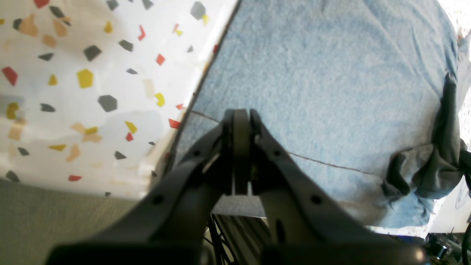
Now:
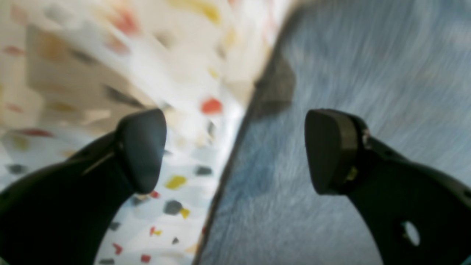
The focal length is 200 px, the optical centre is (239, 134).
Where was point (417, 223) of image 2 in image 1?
on the gripper
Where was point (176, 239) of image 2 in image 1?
[193, 45]
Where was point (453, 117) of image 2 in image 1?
[382, 24]
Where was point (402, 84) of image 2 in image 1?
out of view
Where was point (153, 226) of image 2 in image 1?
[178, 19]
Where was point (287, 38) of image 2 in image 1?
out of view
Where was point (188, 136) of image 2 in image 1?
out of view
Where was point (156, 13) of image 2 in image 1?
out of view
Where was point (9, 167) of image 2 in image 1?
out of view
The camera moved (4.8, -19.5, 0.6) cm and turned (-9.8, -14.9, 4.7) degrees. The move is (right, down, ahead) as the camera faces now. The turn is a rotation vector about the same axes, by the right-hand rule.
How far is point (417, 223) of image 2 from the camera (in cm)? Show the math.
Match in image 1: it moves with the camera, so can't triangulate
Depth by eye ≈ 5.4 cm
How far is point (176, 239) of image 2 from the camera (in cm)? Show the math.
Match in image 1: (193, 45)
Lens distortion: small
Corrected for the turn = (193, 45) rotated by (9.8, 14.9, -4.7) degrees = (235, 6)
Disparity in y = 6 − 239 = -233 px
Pixels from centre = 6 − 134 = -128 px
Depth = (focal length × move down − pixels from centre × move ahead) ÷ disparity = (200 × (-19.5) − (-128) × 0.6) ÷ (-233) = (-3900 − (-76.8)) ÷ (-233) = -3823.2 ÷ (-233) = 16.4 cm
